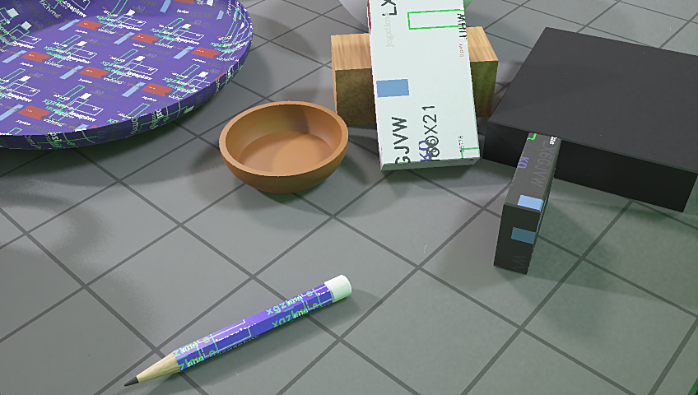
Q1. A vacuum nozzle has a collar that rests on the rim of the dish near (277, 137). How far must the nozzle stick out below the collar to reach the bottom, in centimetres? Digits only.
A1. 1.6

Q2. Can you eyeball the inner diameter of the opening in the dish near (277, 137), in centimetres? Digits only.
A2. 6.7

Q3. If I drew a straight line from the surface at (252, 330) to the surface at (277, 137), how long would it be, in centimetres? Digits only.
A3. 14.9

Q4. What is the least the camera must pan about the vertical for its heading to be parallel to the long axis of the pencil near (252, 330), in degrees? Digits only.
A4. 61

